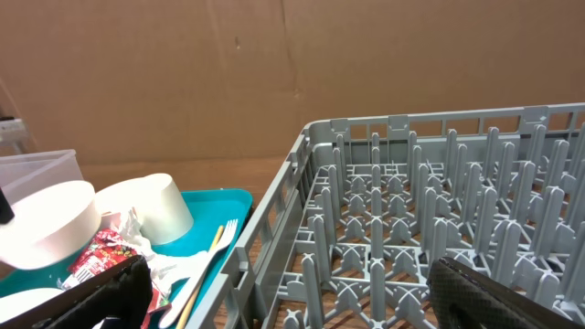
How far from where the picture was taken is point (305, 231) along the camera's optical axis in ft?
1.22

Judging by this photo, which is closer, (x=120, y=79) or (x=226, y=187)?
(x=226, y=187)

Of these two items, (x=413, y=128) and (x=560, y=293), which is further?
(x=413, y=128)

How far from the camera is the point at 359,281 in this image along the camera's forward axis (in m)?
0.27

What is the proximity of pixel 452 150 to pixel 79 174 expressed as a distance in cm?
67.7

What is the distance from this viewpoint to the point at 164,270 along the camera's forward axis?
0.36m

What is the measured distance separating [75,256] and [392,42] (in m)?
0.58

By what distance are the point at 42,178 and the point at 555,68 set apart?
34.91 inches

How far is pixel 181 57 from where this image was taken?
1.977 feet

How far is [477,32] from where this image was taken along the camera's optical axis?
1.592ft

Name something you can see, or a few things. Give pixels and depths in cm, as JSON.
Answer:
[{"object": "plain cardboard wall", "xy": [183, 74], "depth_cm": 61.8}]

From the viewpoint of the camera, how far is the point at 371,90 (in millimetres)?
558

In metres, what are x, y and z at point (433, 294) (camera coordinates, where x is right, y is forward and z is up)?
(0.046, 0.093, -0.042)

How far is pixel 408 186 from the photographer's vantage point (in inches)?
18.11

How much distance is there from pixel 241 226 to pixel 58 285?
0.24 m

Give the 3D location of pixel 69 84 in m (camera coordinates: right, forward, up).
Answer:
(-0.515, 0.688, 0.185)

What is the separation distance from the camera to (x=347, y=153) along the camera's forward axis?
501 mm

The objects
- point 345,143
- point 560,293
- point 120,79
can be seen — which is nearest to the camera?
point 560,293
